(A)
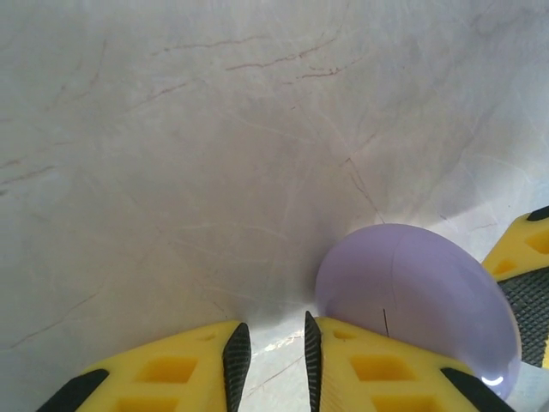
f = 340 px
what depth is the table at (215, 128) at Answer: About 0.071 m
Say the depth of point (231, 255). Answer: About 0.082 m
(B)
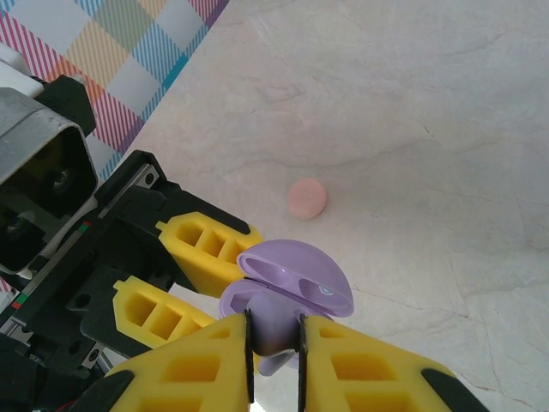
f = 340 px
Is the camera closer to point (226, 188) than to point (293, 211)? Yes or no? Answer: No
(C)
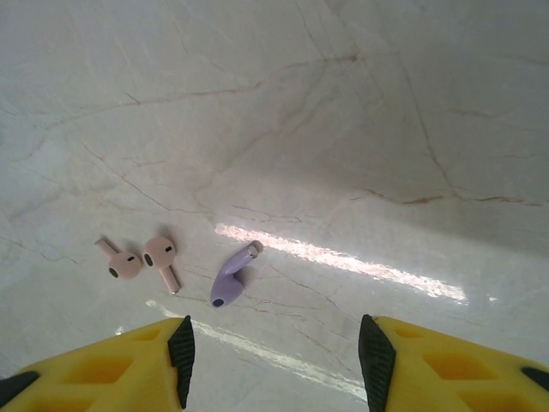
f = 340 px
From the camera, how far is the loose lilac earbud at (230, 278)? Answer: About 0.154 m
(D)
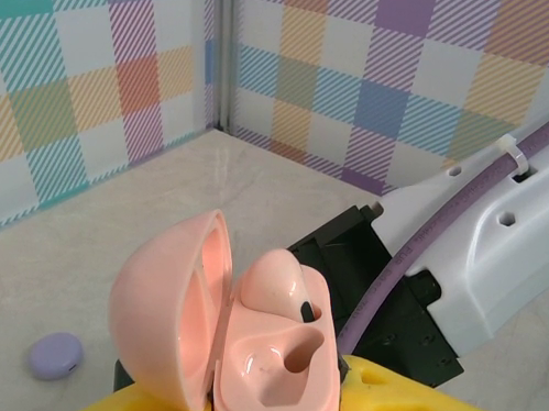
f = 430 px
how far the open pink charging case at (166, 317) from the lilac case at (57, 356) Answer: About 0.438 m
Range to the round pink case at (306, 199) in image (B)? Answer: About 0.390 m
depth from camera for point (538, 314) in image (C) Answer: About 0.114 m
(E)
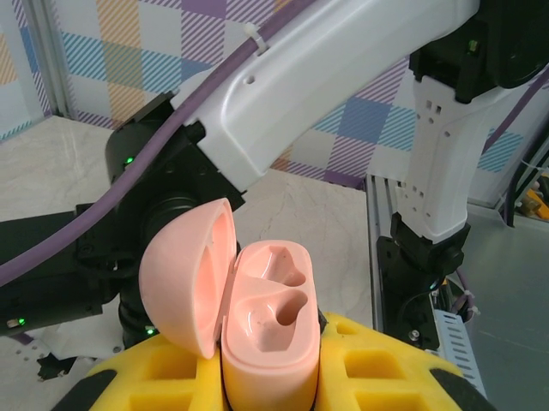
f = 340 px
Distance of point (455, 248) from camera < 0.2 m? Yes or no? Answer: No
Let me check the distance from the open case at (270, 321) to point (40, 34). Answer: About 0.861 m
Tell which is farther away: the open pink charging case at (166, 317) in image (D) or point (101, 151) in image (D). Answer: Point (101, 151) in image (D)
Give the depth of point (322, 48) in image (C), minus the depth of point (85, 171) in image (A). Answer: 0.055 m
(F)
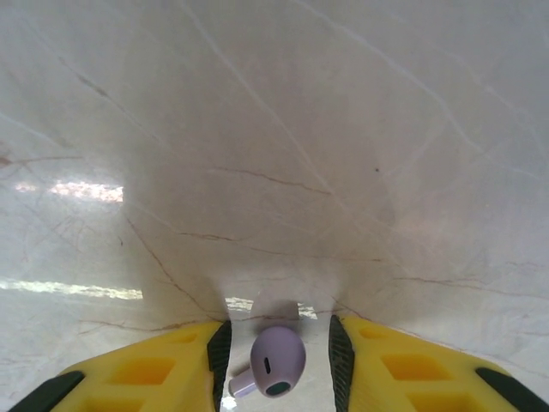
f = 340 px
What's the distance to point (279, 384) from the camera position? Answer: About 0.084 m
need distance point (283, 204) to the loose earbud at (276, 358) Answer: About 0.041 m
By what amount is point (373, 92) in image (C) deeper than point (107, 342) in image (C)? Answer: About 0.039 m
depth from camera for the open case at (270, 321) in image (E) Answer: About 0.074 m
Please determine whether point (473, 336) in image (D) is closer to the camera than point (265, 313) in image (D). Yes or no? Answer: No
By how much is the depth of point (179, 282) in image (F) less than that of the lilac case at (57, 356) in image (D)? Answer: 0.342 m
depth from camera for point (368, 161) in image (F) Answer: About 0.067 m
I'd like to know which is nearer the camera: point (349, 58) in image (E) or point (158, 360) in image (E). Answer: Point (158, 360) in image (E)
